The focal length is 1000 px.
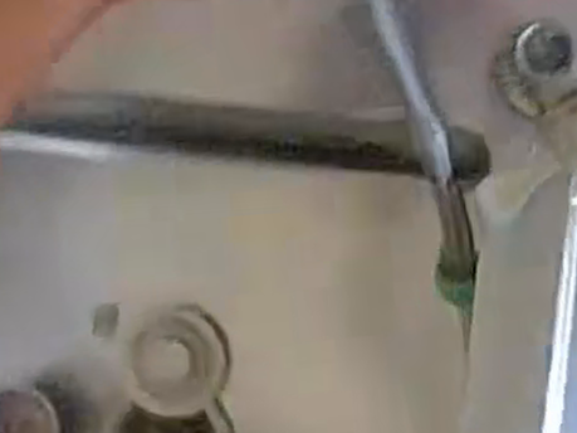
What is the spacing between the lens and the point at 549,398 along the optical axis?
740 mm

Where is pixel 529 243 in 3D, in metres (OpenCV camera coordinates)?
(0.112, 0.012, 0.452)

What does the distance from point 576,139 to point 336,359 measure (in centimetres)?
59.3

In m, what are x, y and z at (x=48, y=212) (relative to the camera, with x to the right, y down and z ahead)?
(-0.204, -0.004, 0.883)

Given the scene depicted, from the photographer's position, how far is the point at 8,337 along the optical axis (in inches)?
33.20

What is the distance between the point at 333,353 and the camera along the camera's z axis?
3.229ft

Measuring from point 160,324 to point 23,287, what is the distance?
0.127 m

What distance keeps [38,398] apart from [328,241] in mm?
311

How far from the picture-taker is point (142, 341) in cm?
81.5

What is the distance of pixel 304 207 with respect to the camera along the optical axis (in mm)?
982

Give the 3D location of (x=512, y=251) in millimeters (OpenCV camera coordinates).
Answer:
(104, 16, 454)

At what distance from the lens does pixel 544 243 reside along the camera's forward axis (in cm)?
45.2

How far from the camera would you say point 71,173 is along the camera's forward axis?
0.902m

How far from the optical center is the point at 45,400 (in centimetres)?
83.1

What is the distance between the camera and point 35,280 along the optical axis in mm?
868
